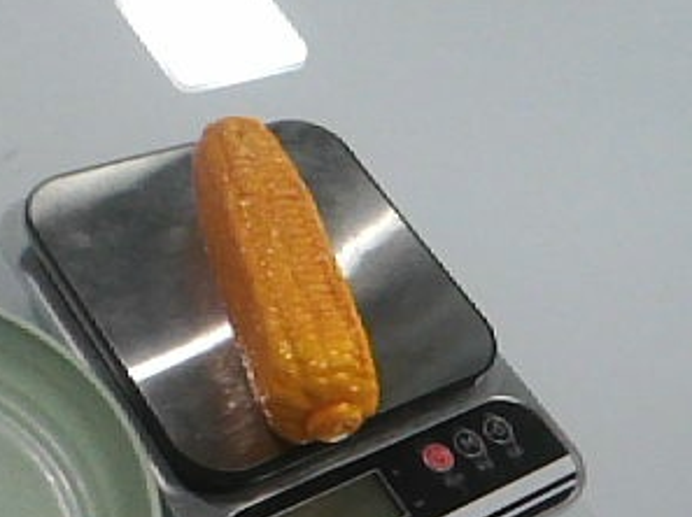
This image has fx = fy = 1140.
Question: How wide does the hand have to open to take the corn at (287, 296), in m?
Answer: About 0.040 meters

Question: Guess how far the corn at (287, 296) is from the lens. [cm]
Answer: About 36.8 centimeters

